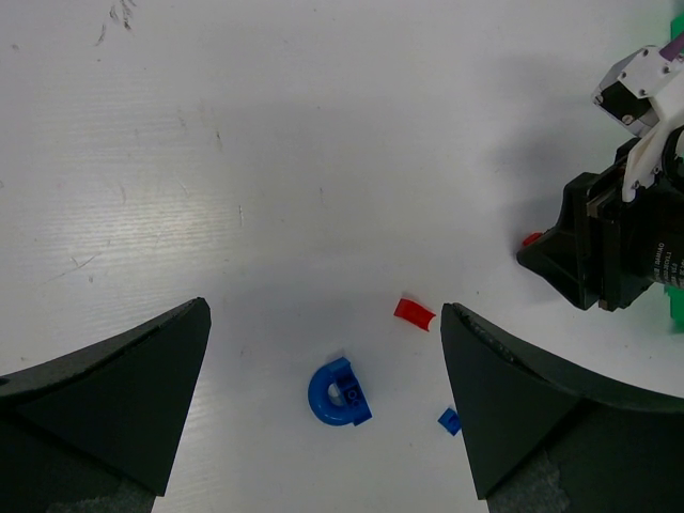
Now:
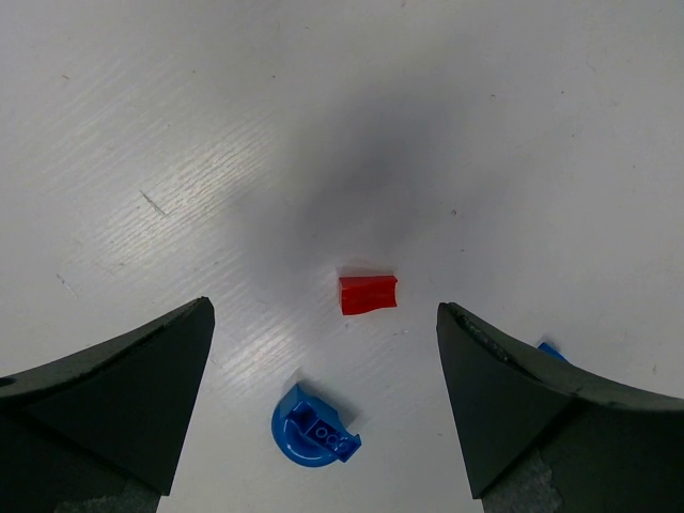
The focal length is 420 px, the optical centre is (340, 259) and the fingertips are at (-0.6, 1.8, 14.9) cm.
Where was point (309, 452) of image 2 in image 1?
[335, 413]
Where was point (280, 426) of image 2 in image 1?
[317, 392]
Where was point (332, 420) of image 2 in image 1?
[361, 388]
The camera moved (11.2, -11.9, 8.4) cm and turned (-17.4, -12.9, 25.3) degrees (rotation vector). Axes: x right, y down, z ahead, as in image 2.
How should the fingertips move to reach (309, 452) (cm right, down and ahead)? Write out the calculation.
Same point in image 1: (335, 413)
Lens distortion: small
Corrected for the turn = (335, 413) rotated by (17.4, 12.9, -25.3) degrees = (464, 253)
Shift in y = 253 - 452 = -199 px
Pixels from centre = 253 - 259 = -6 px
Depth = (focal length * move down - pixels from centre * move ahead) / shift = (420 * (-11.9) - (-6) * 8.4) / (-199) = (-4998 - (-50.4)) / (-199) = -4947.6 / (-199) = 24.9 cm
Right of the camera ~ -1.9 cm
Down from the camera ~ 11.6 cm
Offset = (right, down, depth) - fingertips = (-1.9, 11.6, 24.9) - (-0.6, 1.8, 14.9) = (-1.3, 9.8, 10.0) cm
If I closed now, would that point be between the fingertips? no
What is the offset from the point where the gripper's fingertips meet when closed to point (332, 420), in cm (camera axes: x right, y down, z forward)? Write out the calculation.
Same point in image 1: (361, 388)
Lens distortion: small
Corrected for the turn = (361, 388) rotated by (17.4, 12.9, -25.3) degrees = (480, 221)
Shift in y = 221 - 420 = -199 px
Pixels from centre = 221 - 259 = -38 px
Depth = (focal length * move down - pixels from centre * move ahead) / shift = (420 * (-11.9) - (-38) * 8.4) / (-199) = (-4998 - (-319.2)) / (-199) = -4678.8 / (-199) = 23.5 cm
Right of the camera = (x - centre x) * depth / focal length = (332 - 340) * 23.5 / 420 = -0.4 cm
Down from the camera = (y - centre y) * depth / focal length = (420 - 259) * 23.5 / 420 = 9.0 cm
Offset = (right, down, depth) - fingertips = (-0.4, 9.0, 23.5) - (-0.6, 1.8, 14.9) = (0.2, 7.2, 8.6) cm
If I closed now, would that point be between the fingertips? no
